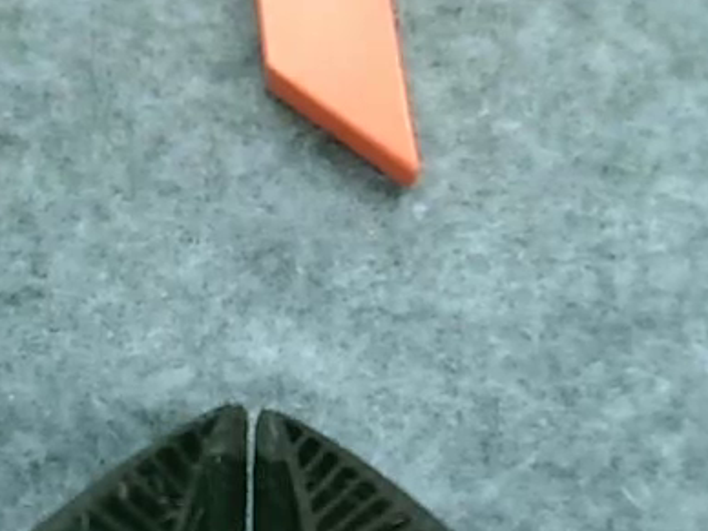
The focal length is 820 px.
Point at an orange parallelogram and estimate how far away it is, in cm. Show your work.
Position in the image: (333, 13)
Endpoints: (260, 30), (395, 7)
Size in the image = sqrt((395 - 260)**2 + (30 - 7)**2) = 137 px
Physical size ~ 2.6 cm
Distance from the camera = focal length * physical size / size in the image = 820 * 2.6 / 137 = 15.6 cm
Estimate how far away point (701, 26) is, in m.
0.162
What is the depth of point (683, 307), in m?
0.147
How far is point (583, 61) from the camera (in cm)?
16.1
